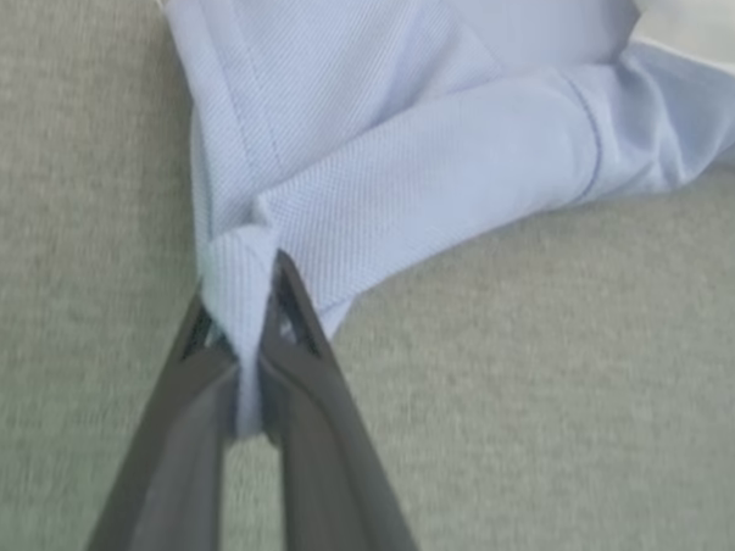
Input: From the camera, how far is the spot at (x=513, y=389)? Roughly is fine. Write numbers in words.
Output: One hundred seventy millimetres.
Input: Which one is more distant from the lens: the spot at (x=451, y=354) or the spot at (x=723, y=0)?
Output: The spot at (x=723, y=0).
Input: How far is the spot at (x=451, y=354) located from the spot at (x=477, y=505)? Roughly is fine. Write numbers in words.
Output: Thirty-six millimetres.
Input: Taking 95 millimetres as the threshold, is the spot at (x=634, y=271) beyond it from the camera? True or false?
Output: True.
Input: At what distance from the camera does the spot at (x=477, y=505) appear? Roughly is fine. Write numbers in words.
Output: One hundred fifty-eight millimetres.
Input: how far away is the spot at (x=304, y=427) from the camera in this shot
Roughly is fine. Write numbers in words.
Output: Seventy-two millimetres.
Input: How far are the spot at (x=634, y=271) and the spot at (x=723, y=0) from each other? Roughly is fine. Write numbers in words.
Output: Eighty-nine millimetres.
